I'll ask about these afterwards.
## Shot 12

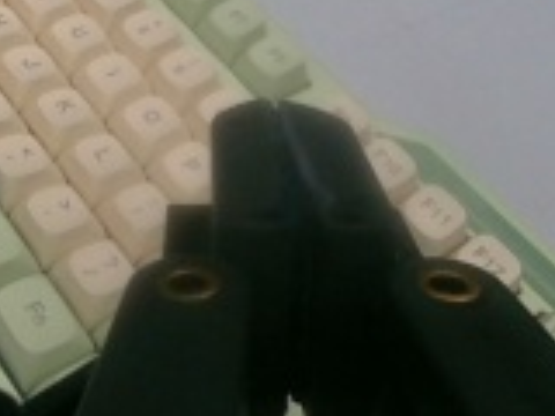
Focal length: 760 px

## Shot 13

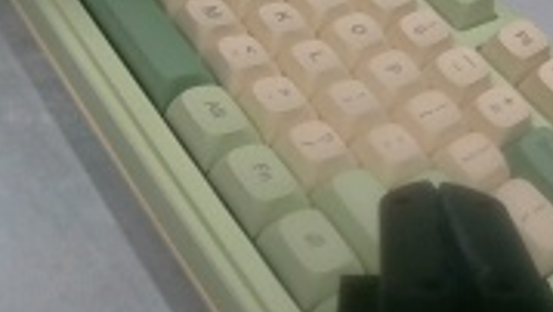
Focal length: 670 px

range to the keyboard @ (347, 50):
20.8 cm
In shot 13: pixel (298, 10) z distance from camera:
22.2 cm
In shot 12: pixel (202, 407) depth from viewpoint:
6.0 cm
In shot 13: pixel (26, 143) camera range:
20.4 cm
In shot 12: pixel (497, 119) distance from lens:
30.6 cm
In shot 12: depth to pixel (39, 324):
16.1 cm
